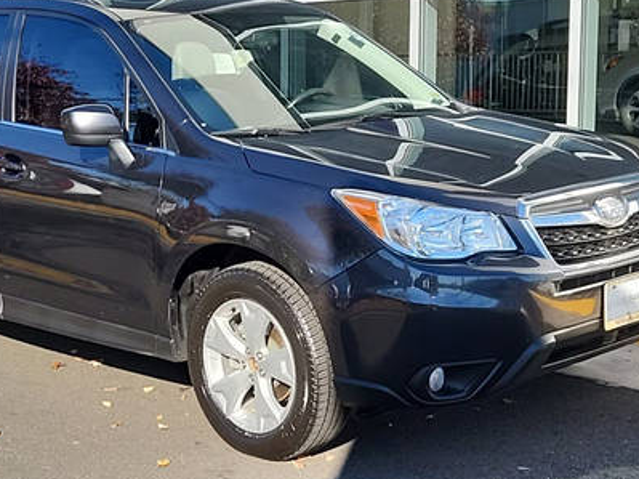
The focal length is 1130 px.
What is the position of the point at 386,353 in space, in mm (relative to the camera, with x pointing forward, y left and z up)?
(3975, -236, -399)

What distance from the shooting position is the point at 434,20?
1005cm

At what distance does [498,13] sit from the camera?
31.4ft

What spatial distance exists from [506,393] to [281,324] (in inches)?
58.5

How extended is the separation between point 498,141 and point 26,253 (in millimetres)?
2206

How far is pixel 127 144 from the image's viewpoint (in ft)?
15.5

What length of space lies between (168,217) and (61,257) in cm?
74

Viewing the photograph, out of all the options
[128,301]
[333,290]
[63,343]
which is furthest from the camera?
[63,343]

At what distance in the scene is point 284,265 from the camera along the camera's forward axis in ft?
13.7

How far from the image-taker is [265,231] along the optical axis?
165 inches

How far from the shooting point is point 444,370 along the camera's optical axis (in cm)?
400

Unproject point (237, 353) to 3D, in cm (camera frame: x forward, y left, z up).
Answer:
(439, 32, -44)

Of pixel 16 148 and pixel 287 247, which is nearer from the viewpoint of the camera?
pixel 287 247

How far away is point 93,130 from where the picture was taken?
4580 millimetres

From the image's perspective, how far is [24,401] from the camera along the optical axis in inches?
209

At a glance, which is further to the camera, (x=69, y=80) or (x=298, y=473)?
(x=69, y=80)

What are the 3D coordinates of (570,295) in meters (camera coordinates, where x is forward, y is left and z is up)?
(4.08, -0.90, -0.20)

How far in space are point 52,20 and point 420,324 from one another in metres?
2.49

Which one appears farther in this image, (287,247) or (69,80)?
(69,80)

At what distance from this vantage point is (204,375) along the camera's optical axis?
451 centimetres

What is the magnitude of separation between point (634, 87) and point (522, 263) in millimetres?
5367

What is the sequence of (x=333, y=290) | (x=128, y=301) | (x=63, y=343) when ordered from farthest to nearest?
(x=63, y=343), (x=128, y=301), (x=333, y=290)

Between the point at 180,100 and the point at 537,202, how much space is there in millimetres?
1557
